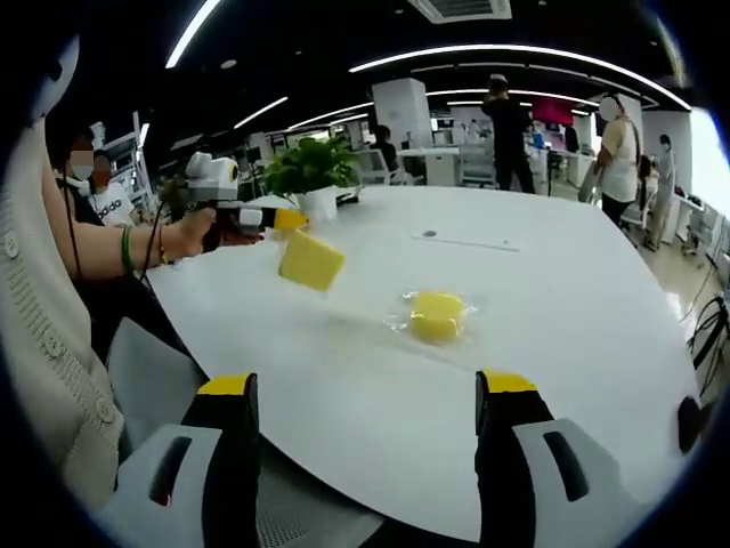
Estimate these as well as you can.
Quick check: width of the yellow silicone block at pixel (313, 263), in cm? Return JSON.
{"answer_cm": 8.2}
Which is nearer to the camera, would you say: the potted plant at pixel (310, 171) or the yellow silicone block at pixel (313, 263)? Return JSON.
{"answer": "yellow silicone block"}
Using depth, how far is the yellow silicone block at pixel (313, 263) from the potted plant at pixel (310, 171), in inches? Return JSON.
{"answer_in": 20.1}
